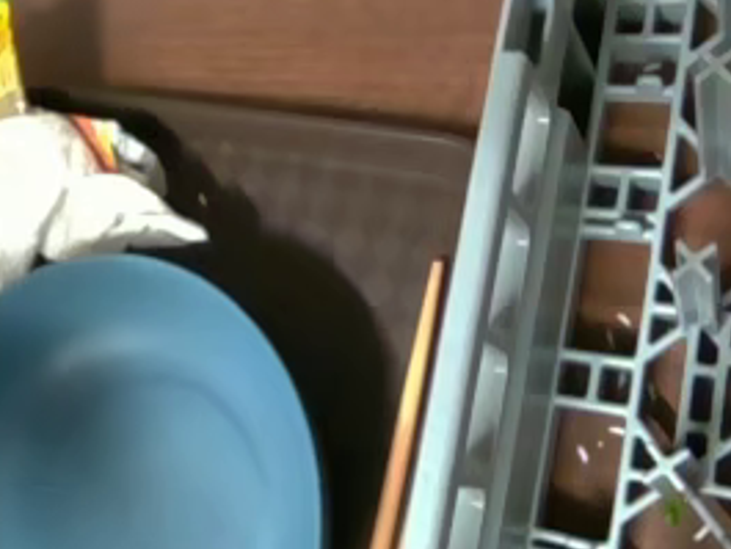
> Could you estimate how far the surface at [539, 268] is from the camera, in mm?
278 millimeters, roughly.
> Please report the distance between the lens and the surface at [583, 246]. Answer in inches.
Maybe 12.6 inches.
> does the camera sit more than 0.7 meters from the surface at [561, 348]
No
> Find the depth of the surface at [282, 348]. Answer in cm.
Approximately 36.4 centimeters.
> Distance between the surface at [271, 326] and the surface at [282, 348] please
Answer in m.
The distance is about 0.011 meters.
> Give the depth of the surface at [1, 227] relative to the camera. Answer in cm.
Close to 39.8 centimeters.
